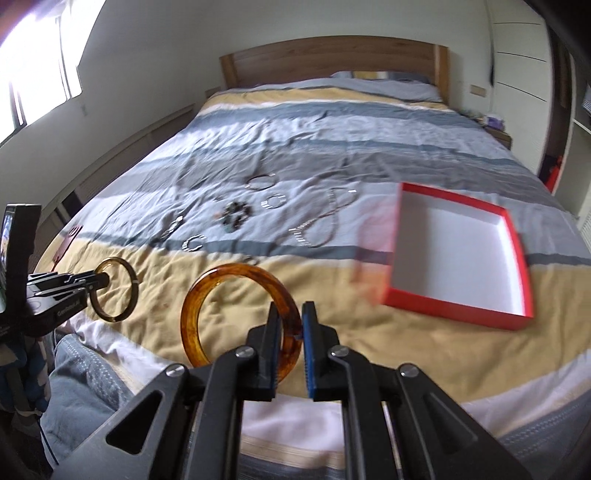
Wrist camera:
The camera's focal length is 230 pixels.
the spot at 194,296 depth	124 mm
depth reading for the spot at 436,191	304 mm
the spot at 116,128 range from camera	1076 mm
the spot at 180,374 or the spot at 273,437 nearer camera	the spot at 180,374
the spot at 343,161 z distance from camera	495 mm
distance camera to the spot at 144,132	1339 mm
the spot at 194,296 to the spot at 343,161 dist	473 mm
